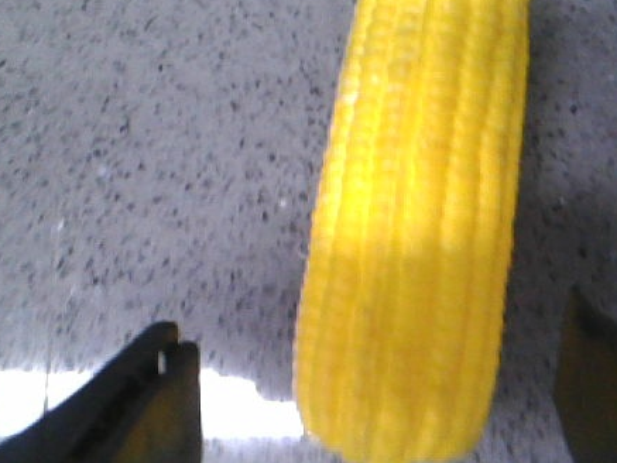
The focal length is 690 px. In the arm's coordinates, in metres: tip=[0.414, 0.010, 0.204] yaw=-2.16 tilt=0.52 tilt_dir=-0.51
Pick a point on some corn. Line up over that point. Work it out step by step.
Corn: at (411, 242)
Spot straight below the gripper: (386, 346)
Error right in the image ≈ 0.006 m
Error up in the image ≈ 0.023 m
Image right, in the arm's axes = (cos(yaw), sin(yaw)) = (cos(-2.16), sin(-2.16)) = (-0.556, -0.831)
Image up, in the arm's axes = (-sin(yaw), cos(yaw)) = (0.831, -0.556)
Move = error right * image right + error up * image up = 0.006 * (-0.556, -0.831) + 0.023 * (0.831, -0.556) = (0.016, -0.018) m
Goal = tip + move = (0.414, 0.010) + (0.016, -0.018) = (0.430, -0.008) m
Distance to move = sqrt(0.016^2 + (-0.018)^2) = 0.024 m
Lined up before the move (within 0.02 m)? 0.024 >= 0.02, so no
